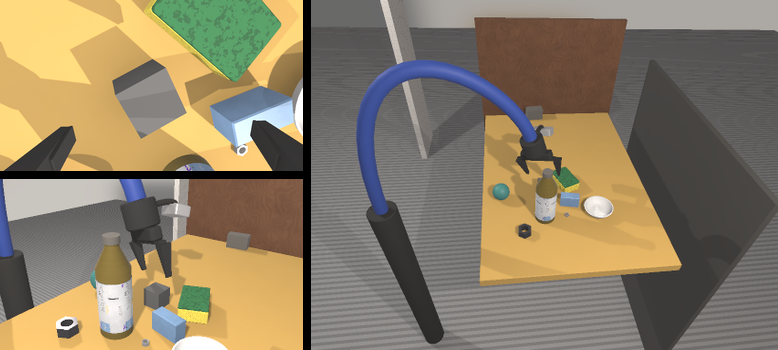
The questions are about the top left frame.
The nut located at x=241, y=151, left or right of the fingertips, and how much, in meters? 0.095 m right, roughly.
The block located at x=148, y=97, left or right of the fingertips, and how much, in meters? 0.009 m left, roughly.
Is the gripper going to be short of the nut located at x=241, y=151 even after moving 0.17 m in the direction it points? no
